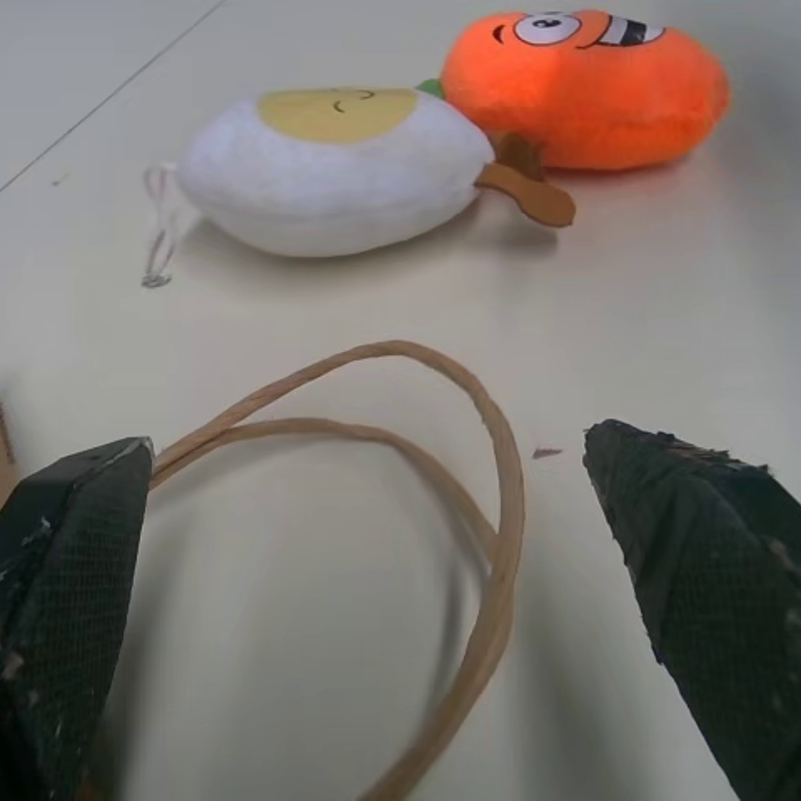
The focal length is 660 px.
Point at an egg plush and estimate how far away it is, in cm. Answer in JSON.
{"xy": [317, 171], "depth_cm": 18.4}
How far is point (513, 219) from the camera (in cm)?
21.8
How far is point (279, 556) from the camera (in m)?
0.145
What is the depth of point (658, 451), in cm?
8.4
